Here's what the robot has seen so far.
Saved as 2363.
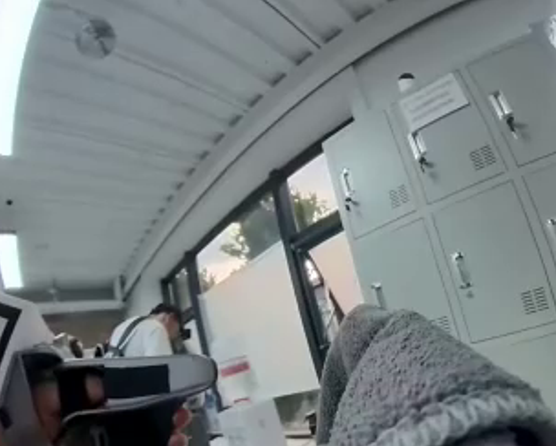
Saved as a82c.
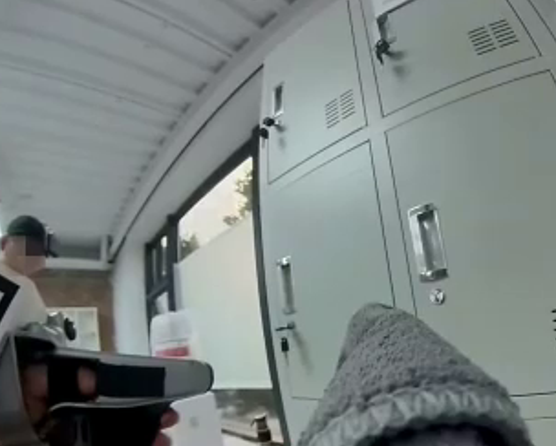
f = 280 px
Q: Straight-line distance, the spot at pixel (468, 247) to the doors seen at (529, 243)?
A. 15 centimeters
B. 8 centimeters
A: B
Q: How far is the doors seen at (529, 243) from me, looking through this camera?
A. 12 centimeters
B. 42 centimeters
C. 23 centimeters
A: C
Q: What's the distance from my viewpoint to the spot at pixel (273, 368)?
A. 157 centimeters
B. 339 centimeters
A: A
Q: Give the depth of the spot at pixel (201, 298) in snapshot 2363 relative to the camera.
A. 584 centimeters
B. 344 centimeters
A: B
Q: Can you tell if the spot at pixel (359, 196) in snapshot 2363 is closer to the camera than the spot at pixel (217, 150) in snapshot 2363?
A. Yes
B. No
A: A
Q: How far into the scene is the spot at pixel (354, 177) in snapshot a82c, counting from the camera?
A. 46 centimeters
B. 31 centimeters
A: A
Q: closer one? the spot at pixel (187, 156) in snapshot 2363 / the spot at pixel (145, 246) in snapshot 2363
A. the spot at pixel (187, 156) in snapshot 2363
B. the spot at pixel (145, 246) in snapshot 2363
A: A
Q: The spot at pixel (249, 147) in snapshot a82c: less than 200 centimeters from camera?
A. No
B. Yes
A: A
